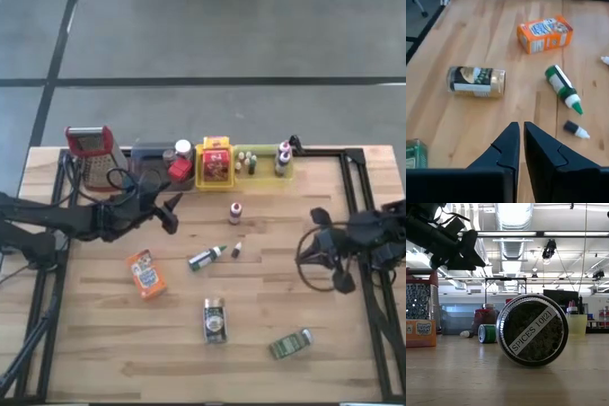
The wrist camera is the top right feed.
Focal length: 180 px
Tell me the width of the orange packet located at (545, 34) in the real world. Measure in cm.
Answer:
The orange packet located at (545, 34): about 8.2 cm.
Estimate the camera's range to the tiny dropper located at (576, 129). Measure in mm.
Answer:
Close to 329 mm.
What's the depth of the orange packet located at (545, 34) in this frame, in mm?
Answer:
It's roughly 439 mm from the lens.
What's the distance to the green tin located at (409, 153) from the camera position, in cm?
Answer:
Around 27.9 cm.
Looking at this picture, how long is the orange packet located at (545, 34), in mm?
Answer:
Maybe 132 mm.
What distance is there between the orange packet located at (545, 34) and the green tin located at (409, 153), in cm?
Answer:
Roughly 37.8 cm.
